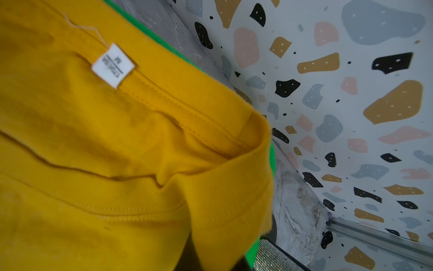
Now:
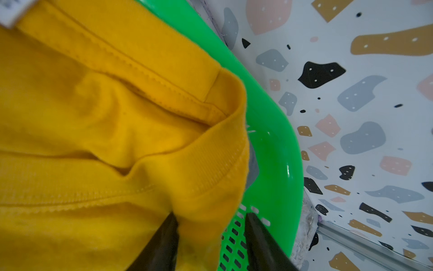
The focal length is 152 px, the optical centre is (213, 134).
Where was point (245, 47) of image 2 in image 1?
[237, 76]
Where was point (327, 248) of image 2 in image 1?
[342, 245]
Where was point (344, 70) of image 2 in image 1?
[299, 83]
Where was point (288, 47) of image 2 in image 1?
[263, 73]
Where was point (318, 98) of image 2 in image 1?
[291, 103]
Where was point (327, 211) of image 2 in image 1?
[333, 205]
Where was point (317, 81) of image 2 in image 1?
[287, 92]
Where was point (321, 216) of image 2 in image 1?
[331, 213]
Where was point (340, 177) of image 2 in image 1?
[328, 165]
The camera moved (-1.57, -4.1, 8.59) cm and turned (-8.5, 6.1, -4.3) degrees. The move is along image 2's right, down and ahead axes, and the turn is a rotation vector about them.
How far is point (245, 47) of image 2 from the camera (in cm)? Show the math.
Same point in image 1: (237, 76)
Lens distortion: small, but non-square pixels can throw off triangulation
Depth by eye ≈ 20.2 cm
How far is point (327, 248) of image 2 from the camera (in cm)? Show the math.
Same point in image 1: (342, 245)
Lens distortion: small, but non-square pixels can throw off triangulation
Depth by eye ≈ 39.0 cm
